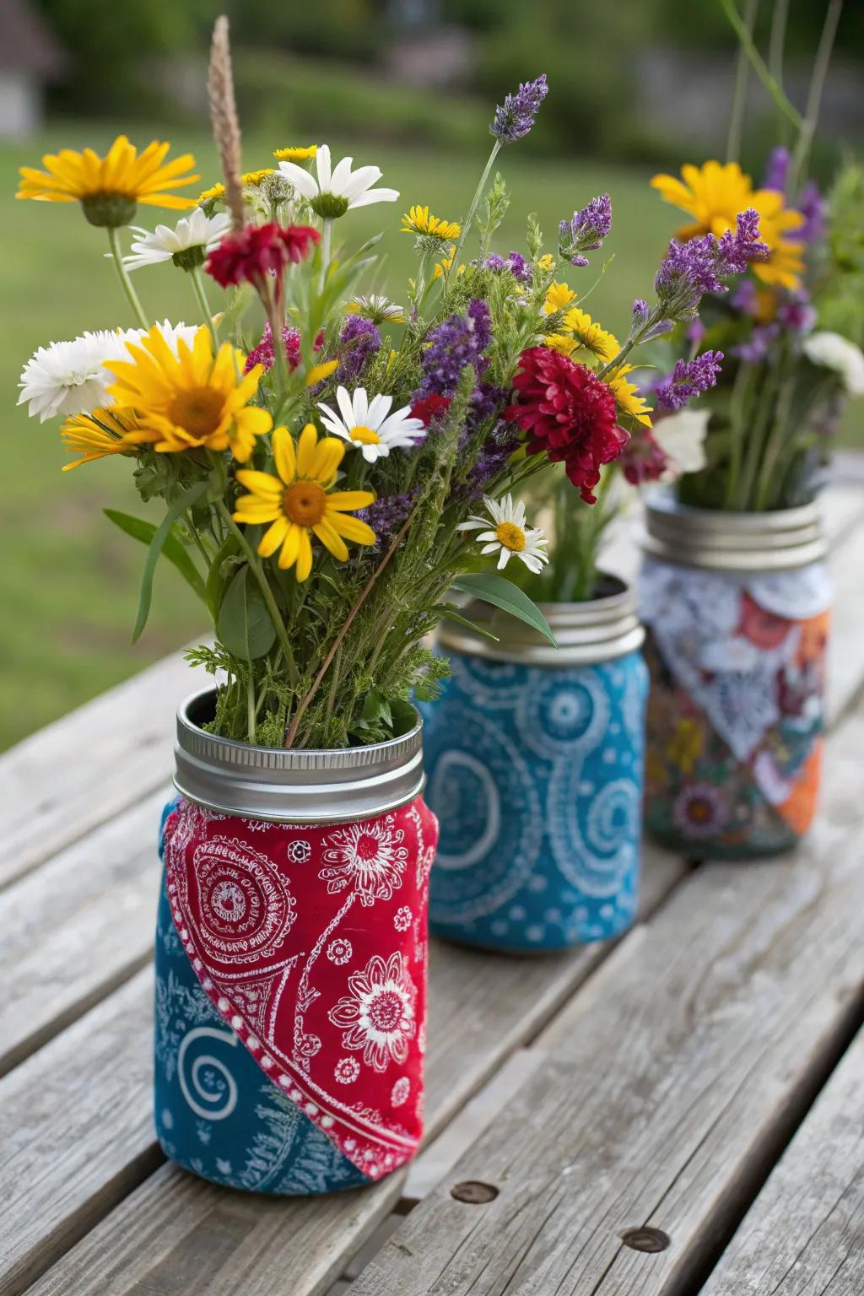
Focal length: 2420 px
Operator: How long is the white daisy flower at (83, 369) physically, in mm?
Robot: Measured end to end, the white daisy flower at (83, 369) is approximately 59 millimetres.
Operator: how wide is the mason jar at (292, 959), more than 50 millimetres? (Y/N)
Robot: Y
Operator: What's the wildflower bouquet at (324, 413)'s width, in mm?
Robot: Width-wise, the wildflower bouquet at (324, 413) comes in at 219 millimetres.
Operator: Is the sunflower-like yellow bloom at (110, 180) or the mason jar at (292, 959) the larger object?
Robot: Physically, out of the sunflower-like yellow bloom at (110, 180) and the mason jar at (292, 959), the larger is the mason jar.
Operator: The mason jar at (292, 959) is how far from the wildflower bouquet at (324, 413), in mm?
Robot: Between the wildflower bouquet at (324, 413) and the mason jar at (292, 959), the distance is 180 millimetres.
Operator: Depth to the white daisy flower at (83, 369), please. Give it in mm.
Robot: The depth of the white daisy flower at (83, 369) is 745 millimetres.
